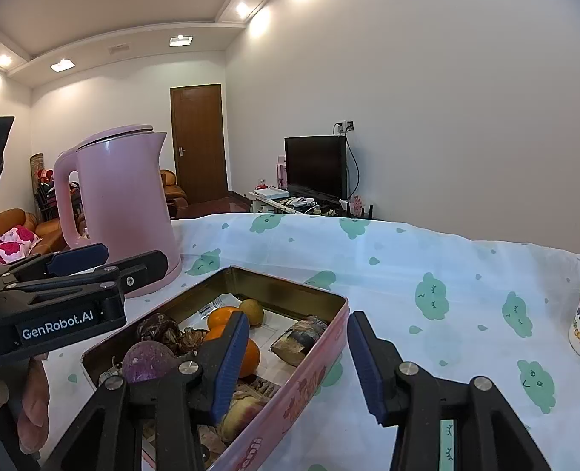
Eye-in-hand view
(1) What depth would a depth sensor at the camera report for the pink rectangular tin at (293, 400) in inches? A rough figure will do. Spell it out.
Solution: six inches
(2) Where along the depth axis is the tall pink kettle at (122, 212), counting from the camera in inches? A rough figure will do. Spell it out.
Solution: eleven inches
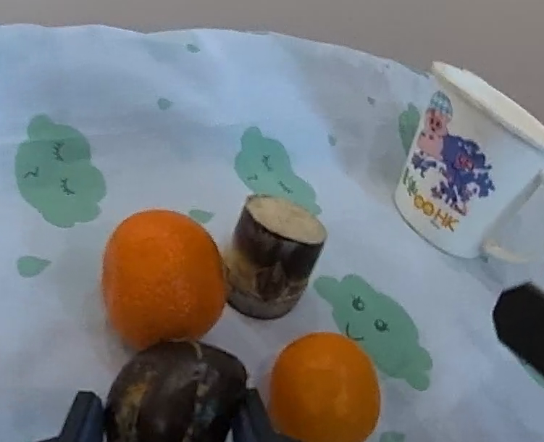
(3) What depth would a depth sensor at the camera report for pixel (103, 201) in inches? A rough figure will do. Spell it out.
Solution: eight inches
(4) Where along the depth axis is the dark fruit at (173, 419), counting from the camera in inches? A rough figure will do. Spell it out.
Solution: four inches
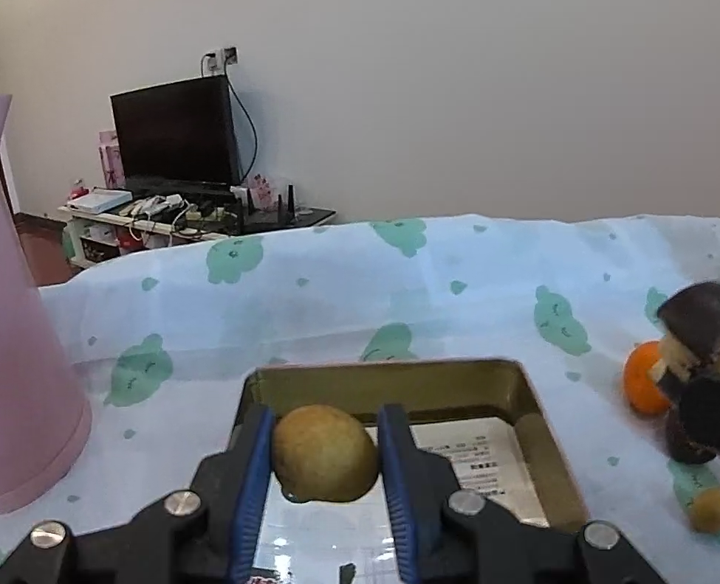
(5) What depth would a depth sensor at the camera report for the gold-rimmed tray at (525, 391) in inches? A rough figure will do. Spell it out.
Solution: nine inches
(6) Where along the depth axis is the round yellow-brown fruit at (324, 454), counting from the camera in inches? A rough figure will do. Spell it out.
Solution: four inches
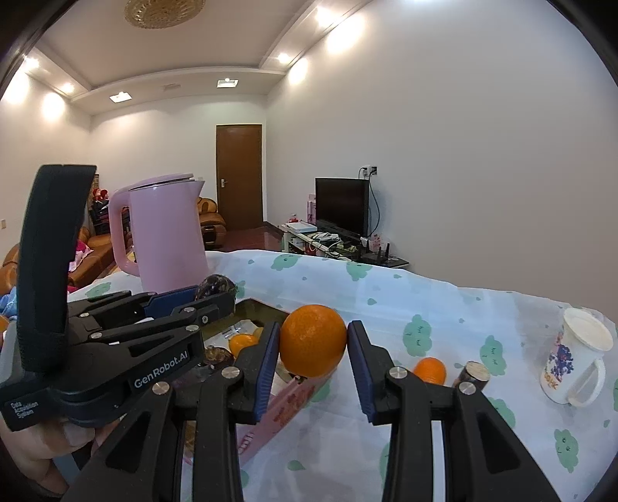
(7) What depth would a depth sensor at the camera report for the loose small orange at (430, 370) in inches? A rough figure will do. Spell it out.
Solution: eight inches
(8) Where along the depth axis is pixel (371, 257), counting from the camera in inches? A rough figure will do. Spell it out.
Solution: sixty inches
